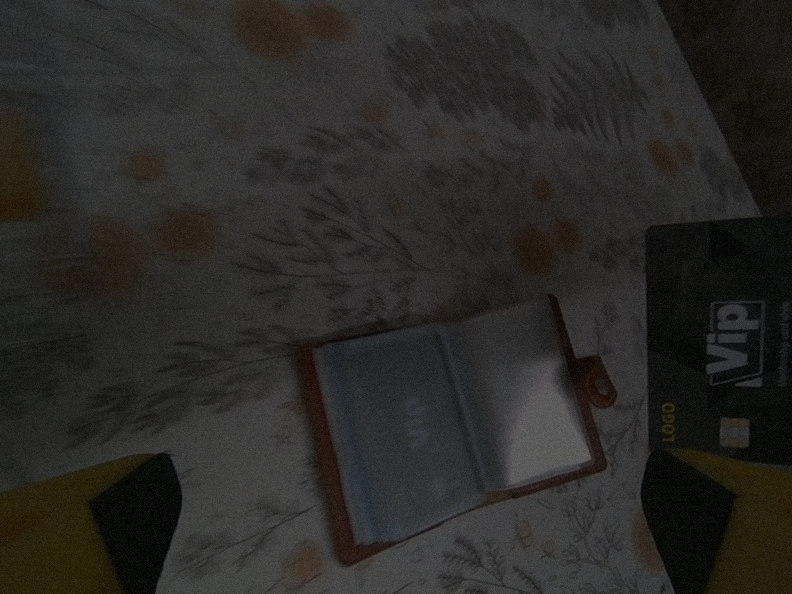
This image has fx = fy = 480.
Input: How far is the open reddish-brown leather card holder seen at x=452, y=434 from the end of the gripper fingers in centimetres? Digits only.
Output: 16.1
